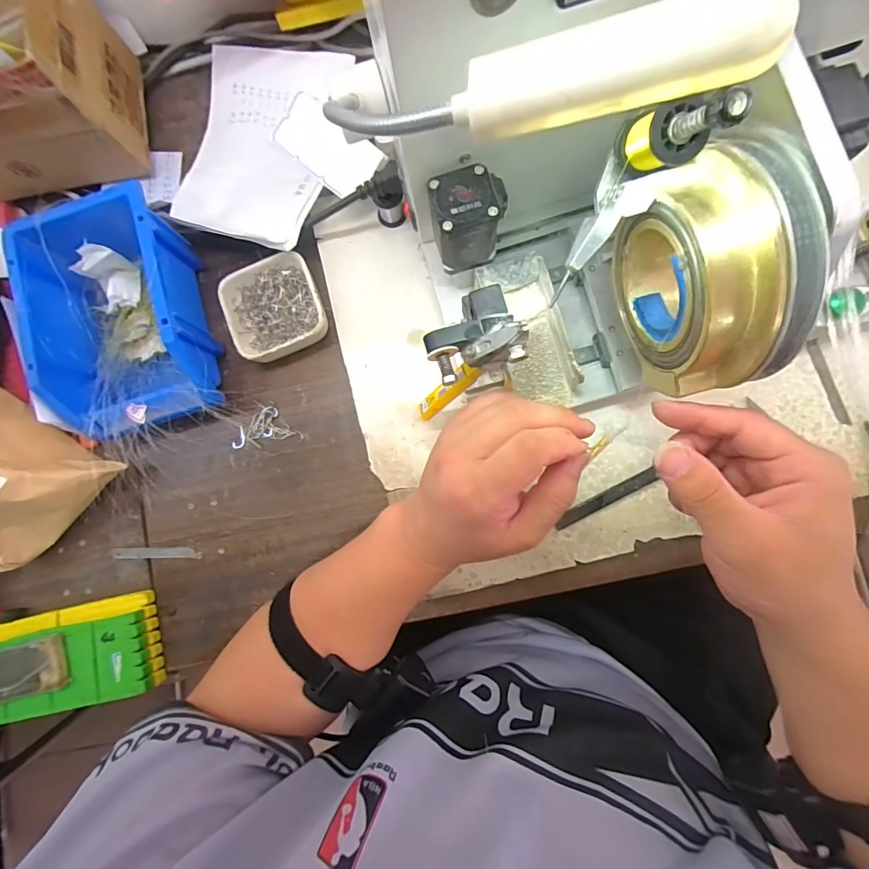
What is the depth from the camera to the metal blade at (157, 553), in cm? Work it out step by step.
Edge pixels: (112, 554), (201, 553)
Actual size across the line of sight ~ 8.0 cm
Size in pixels = sqrt((201 - 112)**2 + (554 - 553)**2) = 89 px
Focal length ~ 440 px
Depth = focal length * actual size / size in pixels = 440 * 8.0 / 89 = 39.6 cm
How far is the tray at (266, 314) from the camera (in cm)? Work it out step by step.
Edge pixels: (254, 263), (291, 355)
Actual size across the line of sight ~ 8.8 cm
Size in pixels = sqrt((291 - 254)**2 + (355 - 263)**2) = 99 px
Depth = focal length * actual size / size in pixels = 440 * 8.8 / 99 = 39.1 cm
